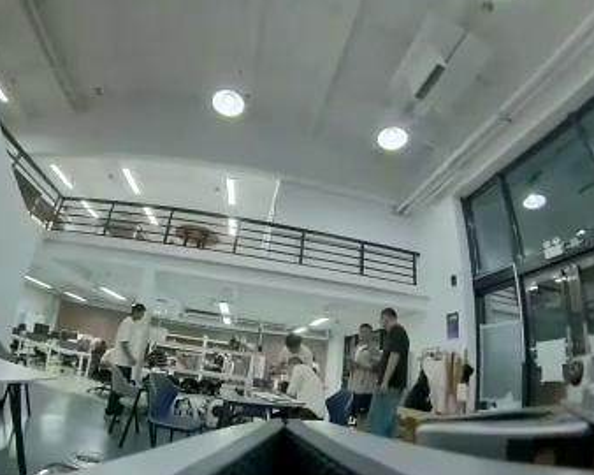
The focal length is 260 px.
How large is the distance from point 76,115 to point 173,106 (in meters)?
2.40

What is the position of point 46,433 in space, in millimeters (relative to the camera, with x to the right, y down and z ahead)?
(-2354, 1713, 1413)

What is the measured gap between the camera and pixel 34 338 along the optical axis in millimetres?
4654

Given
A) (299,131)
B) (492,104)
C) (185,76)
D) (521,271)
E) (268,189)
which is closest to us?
(521,271)

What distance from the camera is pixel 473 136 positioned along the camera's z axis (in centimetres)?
401.3

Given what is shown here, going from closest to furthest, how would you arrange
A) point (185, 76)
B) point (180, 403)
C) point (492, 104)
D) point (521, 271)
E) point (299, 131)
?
point (180, 403)
point (521, 271)
point (492, 104)
point (185, 76)
point (299, 131)

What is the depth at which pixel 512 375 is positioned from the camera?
3.01 m

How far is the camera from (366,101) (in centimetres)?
507.6

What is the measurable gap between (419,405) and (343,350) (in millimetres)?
2907

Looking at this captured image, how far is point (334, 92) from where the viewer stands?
16.413 ft

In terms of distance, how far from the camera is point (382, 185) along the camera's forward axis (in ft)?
19.92

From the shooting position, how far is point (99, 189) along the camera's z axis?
689.6 centimetres

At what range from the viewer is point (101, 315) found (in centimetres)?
589.2

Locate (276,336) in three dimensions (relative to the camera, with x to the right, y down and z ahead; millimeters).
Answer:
(-474, 2385, 6062)

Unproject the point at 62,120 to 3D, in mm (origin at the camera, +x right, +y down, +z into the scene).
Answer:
(-5353, -3051, 4877)

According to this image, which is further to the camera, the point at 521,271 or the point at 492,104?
the point at 492,104

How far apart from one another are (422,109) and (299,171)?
2636mm

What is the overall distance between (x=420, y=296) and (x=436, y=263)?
735mm

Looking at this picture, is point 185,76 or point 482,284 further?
point 185,76

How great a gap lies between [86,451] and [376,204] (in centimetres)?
653.1

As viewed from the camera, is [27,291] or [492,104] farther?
[27,291]

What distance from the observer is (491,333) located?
3681 mm

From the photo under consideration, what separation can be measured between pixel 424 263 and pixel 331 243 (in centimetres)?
204.5
